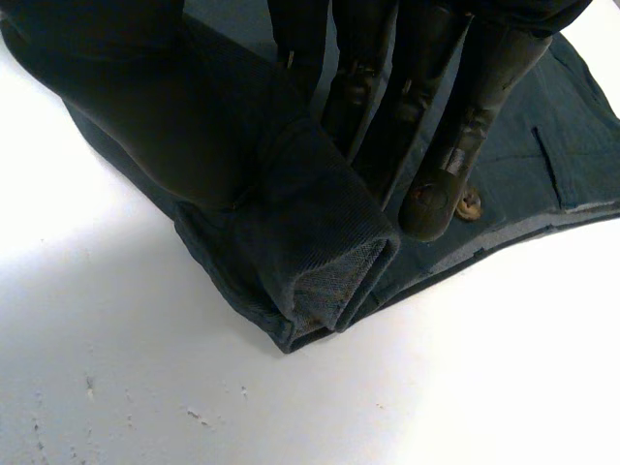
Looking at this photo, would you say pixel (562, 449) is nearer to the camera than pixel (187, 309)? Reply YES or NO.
NO
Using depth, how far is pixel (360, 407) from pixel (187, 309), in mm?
About 72 millimetres
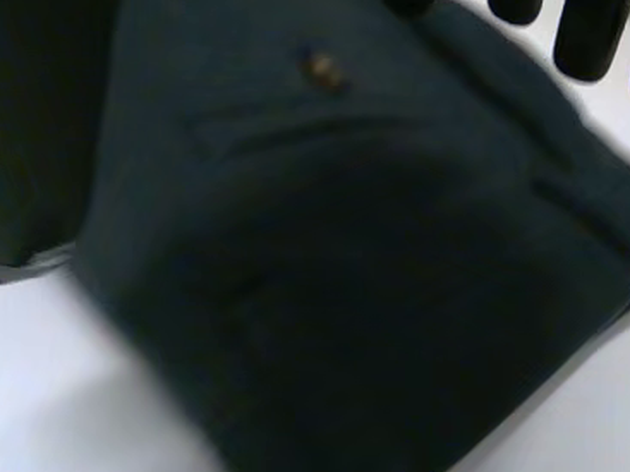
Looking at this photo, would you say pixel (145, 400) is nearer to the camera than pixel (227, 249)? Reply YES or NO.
YES
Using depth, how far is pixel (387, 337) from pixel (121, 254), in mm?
About 81 millimetres
